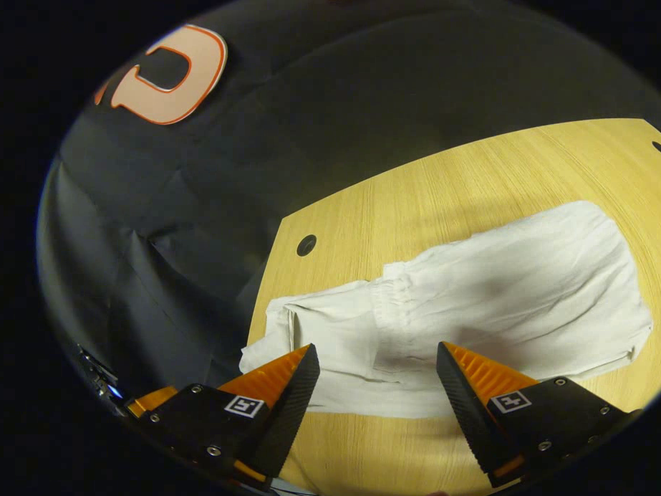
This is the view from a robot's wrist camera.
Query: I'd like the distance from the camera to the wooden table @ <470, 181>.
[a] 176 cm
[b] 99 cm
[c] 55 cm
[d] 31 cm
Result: [d] 31 cm
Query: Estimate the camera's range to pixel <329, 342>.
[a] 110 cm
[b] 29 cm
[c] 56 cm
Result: [b] 29 cm
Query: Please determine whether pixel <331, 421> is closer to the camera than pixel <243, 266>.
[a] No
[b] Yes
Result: [b] Yes
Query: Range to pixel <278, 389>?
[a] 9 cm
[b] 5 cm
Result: [a] 9 cm
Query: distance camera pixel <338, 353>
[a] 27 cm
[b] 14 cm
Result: [a] 27 cm
